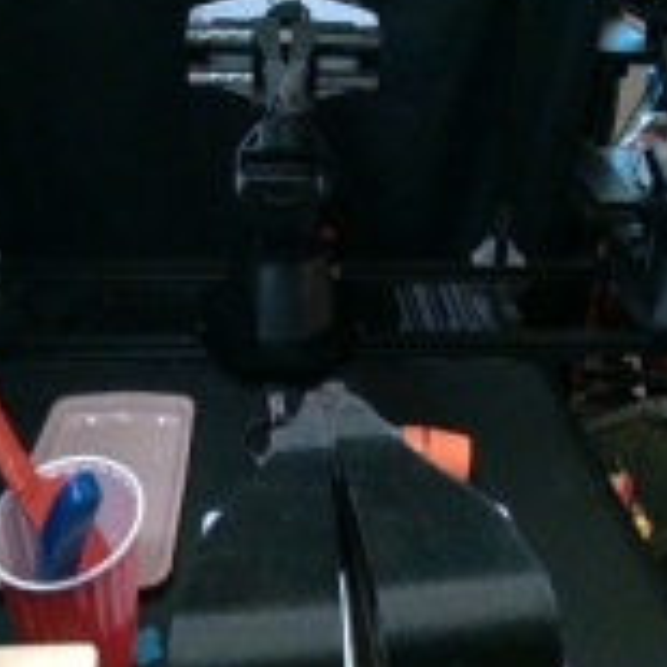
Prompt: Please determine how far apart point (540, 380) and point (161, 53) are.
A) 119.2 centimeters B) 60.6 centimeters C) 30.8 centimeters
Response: B)

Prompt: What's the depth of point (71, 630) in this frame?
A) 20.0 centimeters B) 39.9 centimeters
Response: B)

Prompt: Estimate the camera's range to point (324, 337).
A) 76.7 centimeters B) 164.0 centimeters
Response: A)

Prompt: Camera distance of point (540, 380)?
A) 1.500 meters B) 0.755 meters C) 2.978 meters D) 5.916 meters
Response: B)

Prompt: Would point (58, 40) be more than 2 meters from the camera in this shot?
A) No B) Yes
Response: A)

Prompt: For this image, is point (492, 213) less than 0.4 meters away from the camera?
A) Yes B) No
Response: B)

